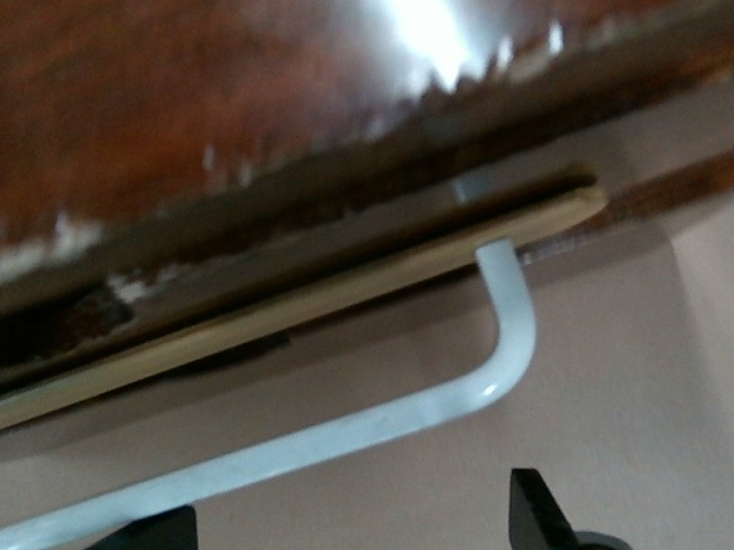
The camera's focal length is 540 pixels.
Compute the depth of pixel (320, 275) in camera coordinates. (in centimetres) Format: JSON
=> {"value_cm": 10.7}
Pixel (41, 427) or pixel (540, 263): which one is farther away from the camera? Format: JSON
=> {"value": "pixel (41, 427)"}
how far away is pixel (527, 254) from the camera in this shot
(in centimetres) Format: JSON
=> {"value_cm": 15.4}
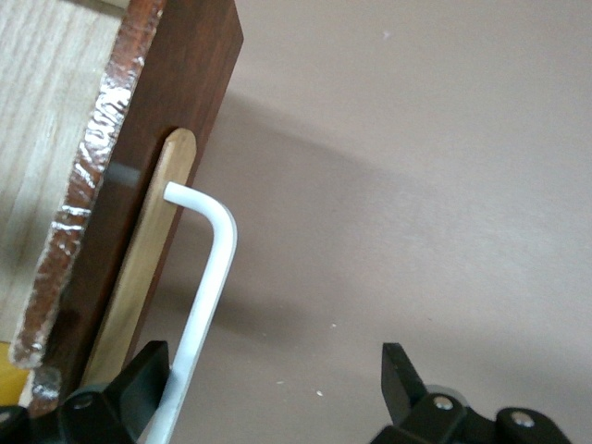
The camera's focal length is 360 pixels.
Compute the depth of pixel (191, 84) in camera coordinates. (in centimetres) Format: JSON
=> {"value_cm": 14.7}
Pixel (479, 37) or pixel (104, 357): which one is farther away from the camera? Format: JSON
=> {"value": "pixel (479, 37)"}
how far away is pixel (334, 191) from the camera in this shot
(in centimetres) Format: JSON
=> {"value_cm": 28.5}
